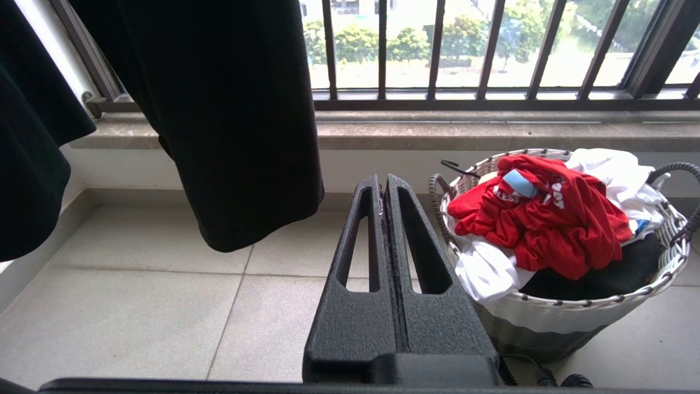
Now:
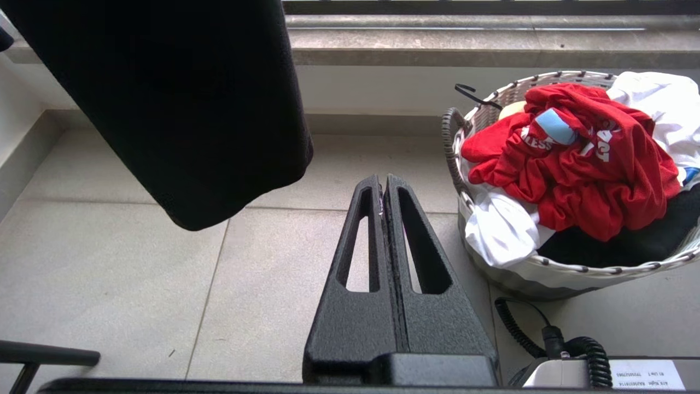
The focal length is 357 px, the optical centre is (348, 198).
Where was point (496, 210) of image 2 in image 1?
[478, 255]
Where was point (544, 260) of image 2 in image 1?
[524, 296]
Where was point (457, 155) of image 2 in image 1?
[444, 213]
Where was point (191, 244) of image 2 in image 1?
[201, 308]
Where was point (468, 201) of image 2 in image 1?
[455, 249]
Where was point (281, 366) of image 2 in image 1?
out of view
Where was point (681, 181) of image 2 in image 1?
[634, 230]
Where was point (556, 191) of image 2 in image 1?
[527, 236]
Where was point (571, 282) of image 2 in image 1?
[554, 323]
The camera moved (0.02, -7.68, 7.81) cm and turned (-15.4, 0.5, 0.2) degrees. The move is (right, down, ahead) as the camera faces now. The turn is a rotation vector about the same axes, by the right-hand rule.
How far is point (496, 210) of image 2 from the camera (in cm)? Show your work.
In image 1: (478, 255)
Lens distortion: small
With the camera's turn undone = (478, 255) rotated by (15.4, -0.5, -0.2) degrees = (474, 158)
Shift in y = 158 - 210 = -52 px
Pixels from centre = 158 - 198 = -40 px
Depth = (focal length · move down - pixels from centre · move ahead) / shift = (357 · (-7.68) - (-40) · 7.81) / (-52) = (-2741.76 - (-312.4)) / (-52) = -2429.36 / (-52) = 46.7 cm
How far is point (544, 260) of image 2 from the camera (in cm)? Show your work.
In image 1: (524, 296)
Lens distortion: small
With the camera's turn undone = (524, 296) rotated by (15.4, -0.5, -0.2) degrees = (514, 197)
Shift in y = 197 - 260 = -63 px
Pixels from centre = 197 - 198 = -1 px
Depth = (focal length · move down - pixels from centre · move ahead) / shift = (357 · (-7.68) - (-1) · 7.81) / (-63) = (-2741.76 - (-7.81)) / (-63) = -2733.95 / (-63) = 43.4 cm
